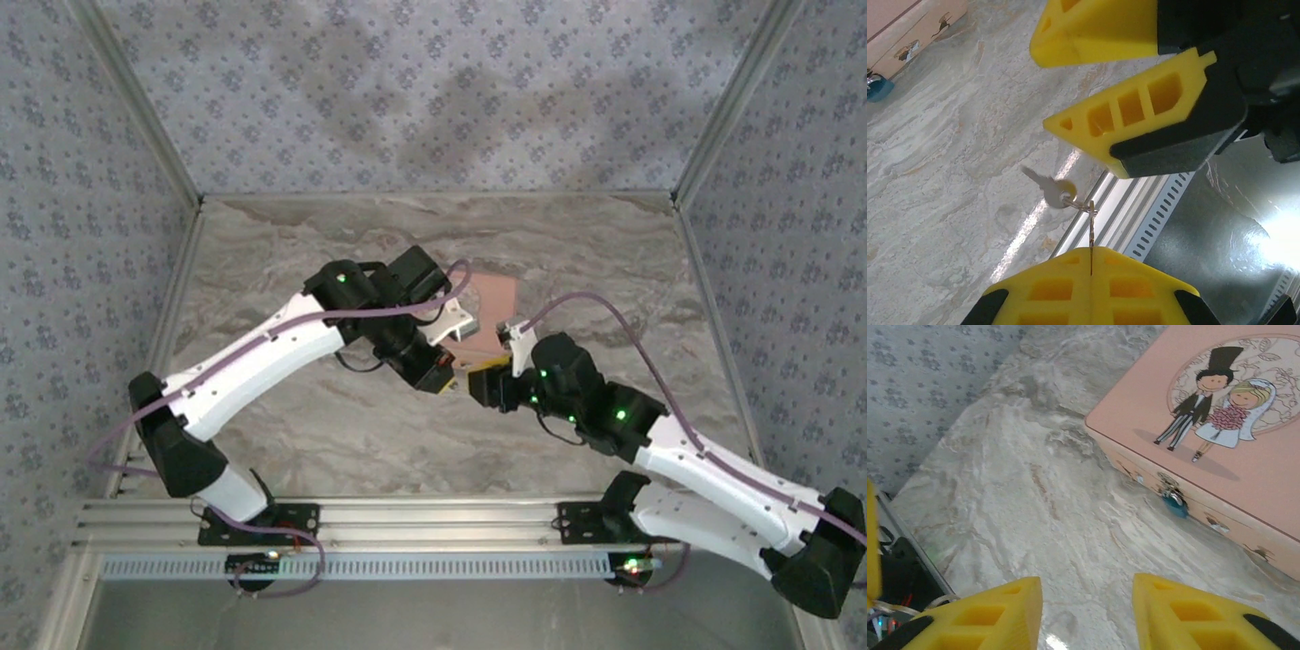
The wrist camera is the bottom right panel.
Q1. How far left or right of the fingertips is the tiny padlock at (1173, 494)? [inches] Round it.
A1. The TCP must translate sideways to align with the tiny padlock at (1173, 494), by 3 inches right.

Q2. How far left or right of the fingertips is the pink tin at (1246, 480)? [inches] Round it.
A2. The TCP must translate sideways to align with the pink tin at (1246, 480), by 5 inches right.

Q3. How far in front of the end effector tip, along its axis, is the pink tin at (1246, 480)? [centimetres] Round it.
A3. In the gripper's forward direction, the gap from the tips to the pink tin at (1246, 480) measures 10 centimetres.

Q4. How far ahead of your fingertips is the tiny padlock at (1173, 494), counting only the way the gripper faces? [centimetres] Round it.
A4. For the fingertips to be even with the tiny padlock at (1173, 494), the arm must advance 14 centimetres.

